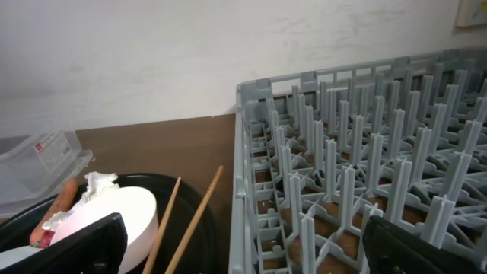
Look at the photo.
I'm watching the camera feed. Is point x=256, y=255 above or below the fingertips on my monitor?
below
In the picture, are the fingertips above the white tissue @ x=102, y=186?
no
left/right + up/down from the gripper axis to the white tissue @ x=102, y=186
22.5 cm to the left, then 16.5 cm down
